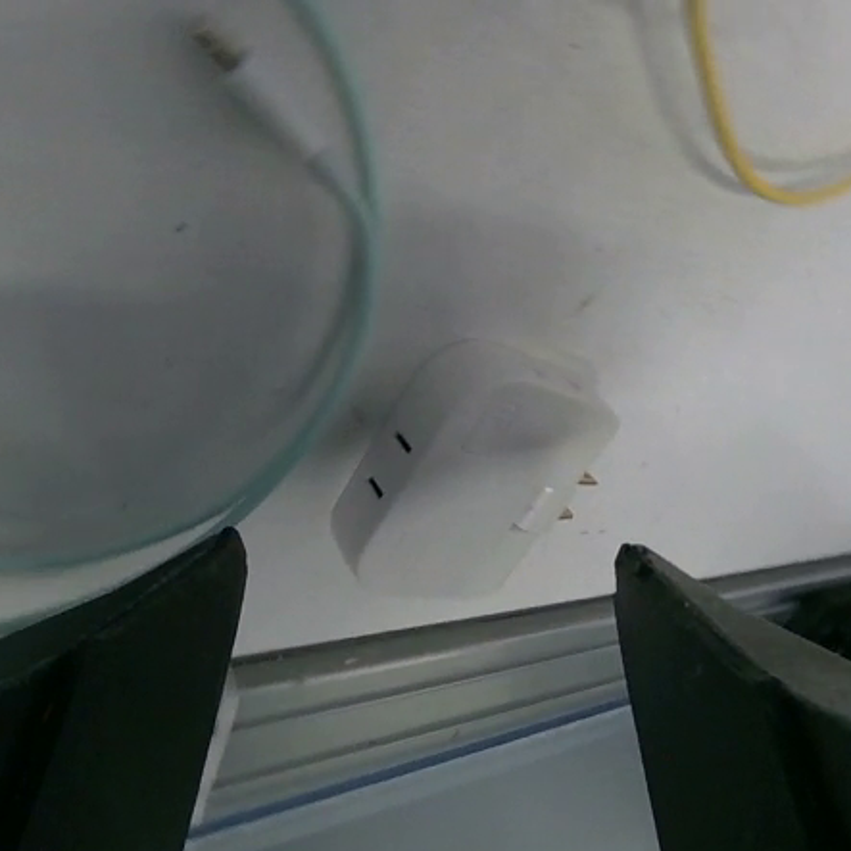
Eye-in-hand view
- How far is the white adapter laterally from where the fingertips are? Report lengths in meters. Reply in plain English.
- Close to 0.013m right.
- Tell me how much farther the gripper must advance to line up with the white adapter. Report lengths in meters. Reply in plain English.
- 0.029m from the fingertips.
